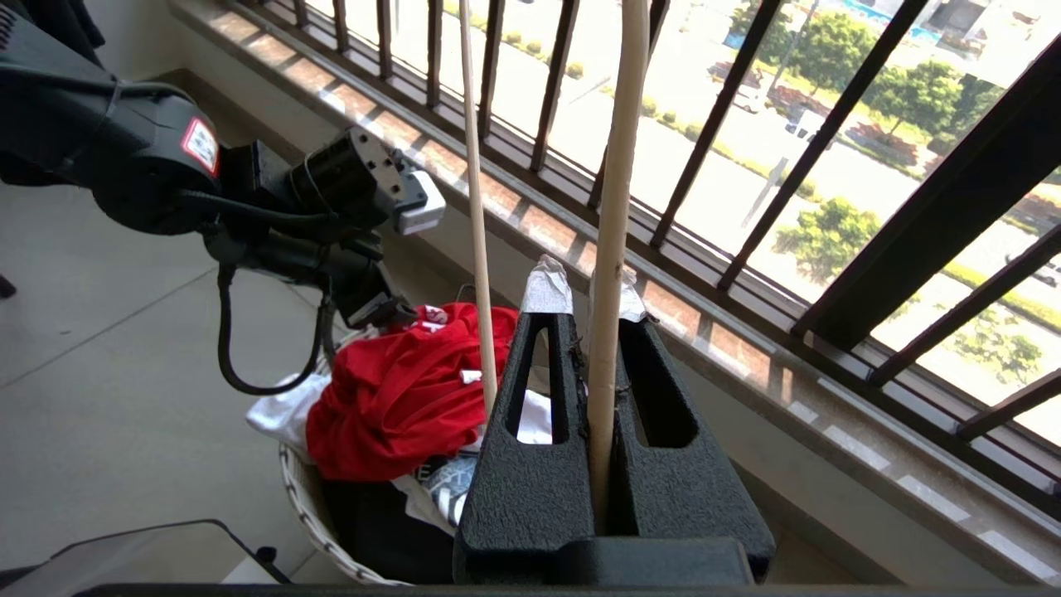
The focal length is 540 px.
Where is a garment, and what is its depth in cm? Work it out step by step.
Location: (399, 413)
Opposite edges: (388, 334), (400, 475)
Size in the image = √((400 - 388)² + (475 - 334)²) = 142 px
Physical size ≈ 14.9 cm
Distance from the camera = focal length · physical size / size in the image = 540 · 14.9 / 142 = 56.7 cm
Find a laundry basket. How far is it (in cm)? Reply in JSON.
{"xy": [300, 473], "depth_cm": 58.7}
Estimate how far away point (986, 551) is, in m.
0.696
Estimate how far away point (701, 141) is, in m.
0.729
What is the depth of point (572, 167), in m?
0.948
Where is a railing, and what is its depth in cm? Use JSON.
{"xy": [1004, 158], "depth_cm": 56.0}
